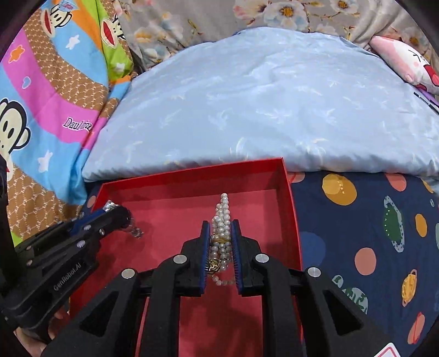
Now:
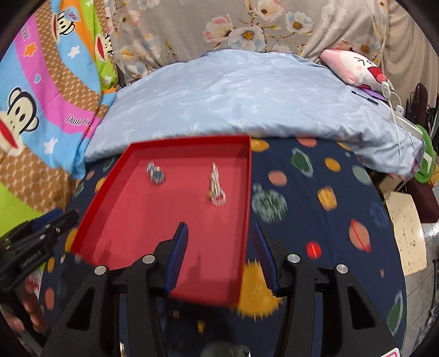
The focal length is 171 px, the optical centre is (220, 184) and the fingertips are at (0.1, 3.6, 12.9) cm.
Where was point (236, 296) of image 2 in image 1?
out of view
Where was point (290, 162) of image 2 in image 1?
[383, 229]
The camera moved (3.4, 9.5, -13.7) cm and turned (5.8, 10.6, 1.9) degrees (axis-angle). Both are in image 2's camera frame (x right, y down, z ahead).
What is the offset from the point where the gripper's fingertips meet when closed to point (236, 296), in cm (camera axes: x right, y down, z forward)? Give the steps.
Match in image 1: out of view, so can't triangulate
Depth ≈ 15.9 cm
Right of the camera ≈ 1.8 cm
Down from the camera ≈ 12.5 cm
From the fingertips = (right, down, depth) - fingertips = (1.8, 12.5, 15.9) - (0.1, 3.6, 12.9) = (1.7, 8.9, 3.0) cm
Between the fingers? no
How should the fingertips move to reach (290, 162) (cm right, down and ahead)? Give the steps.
Match in image 1: (383, 229)
Lens distortion: too large to triangulate
Depth ≈ 28.4 cm
Right of the camera ≈ 12.5 cm
Down from the camera ≈ -3.9 cm
From the fingertips = (right, down, depth) - fingertips = (12.5, -3.9, 28.4) - (0.1, 3.6, 12.9) = (12.4, -7.5, 15.5) cm
Between the fingers? no
